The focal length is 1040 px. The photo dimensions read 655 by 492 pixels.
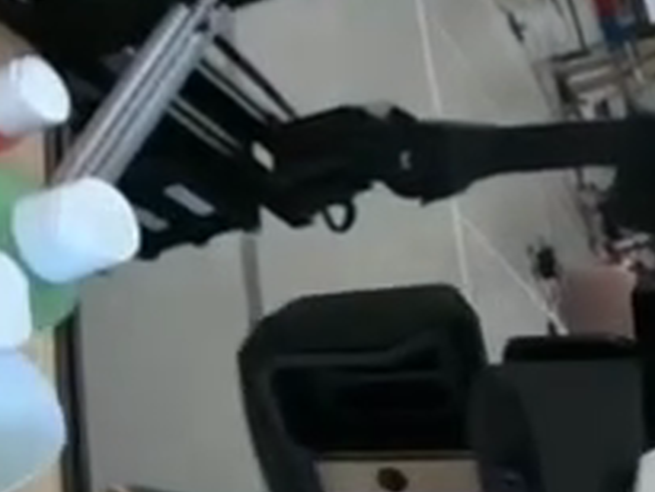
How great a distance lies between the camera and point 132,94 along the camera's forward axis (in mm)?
617

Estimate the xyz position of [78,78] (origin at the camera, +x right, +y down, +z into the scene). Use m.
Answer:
(-0.132, -0.091, 0.649)

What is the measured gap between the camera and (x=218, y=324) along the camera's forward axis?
7.684 feet

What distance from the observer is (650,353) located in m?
0.176

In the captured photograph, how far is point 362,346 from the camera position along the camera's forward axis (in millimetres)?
189

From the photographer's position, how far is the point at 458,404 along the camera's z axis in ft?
0.633

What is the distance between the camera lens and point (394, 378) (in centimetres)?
19.4

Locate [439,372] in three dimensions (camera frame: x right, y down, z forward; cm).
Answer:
(2.1, 2.3, 19.1)

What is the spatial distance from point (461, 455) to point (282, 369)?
0.036 metres

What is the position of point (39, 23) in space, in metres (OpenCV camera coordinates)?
(-0.147, -0.117, 0.635)

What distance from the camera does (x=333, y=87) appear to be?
3.235 m

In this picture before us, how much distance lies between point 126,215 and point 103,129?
0.897 feet

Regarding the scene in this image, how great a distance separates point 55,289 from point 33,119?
13.1cm

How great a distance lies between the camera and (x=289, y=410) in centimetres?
20.0

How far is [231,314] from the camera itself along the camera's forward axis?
240.1 cm
